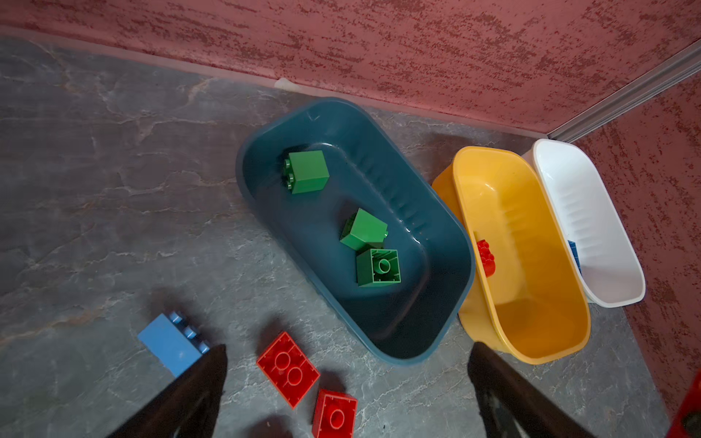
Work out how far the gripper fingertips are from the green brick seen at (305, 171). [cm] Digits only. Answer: 20.1
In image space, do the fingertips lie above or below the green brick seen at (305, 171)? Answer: below
